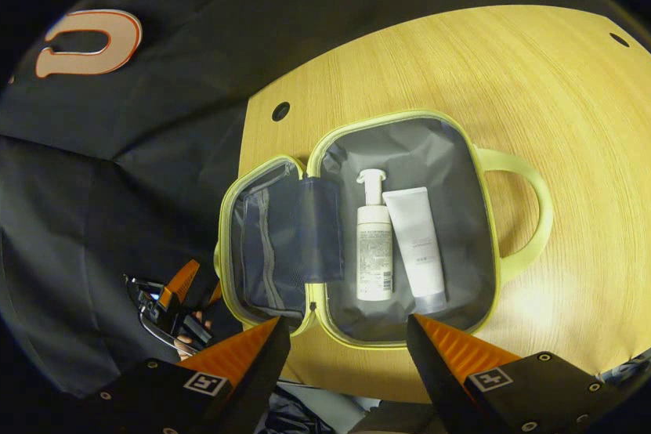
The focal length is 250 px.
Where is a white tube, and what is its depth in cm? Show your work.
Pixel: (421, 241)
Edges: (400, 254), (438, 246)
Size in pixels = sqrt((438 - 400)^2 + (254 - 246)^2) = 39 px
Physical size: about 4.6 cm
Distance = focal length * physical size / size in pixels = 250 * 4.6 / 39 = 29.5 cm
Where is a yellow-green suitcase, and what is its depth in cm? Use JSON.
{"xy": [388, 123], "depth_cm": 30.0}
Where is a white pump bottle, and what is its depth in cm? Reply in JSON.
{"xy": [374, 253], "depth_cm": 29.9}
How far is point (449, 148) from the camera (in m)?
0.273
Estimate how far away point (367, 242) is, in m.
0.306
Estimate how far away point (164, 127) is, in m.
0.516
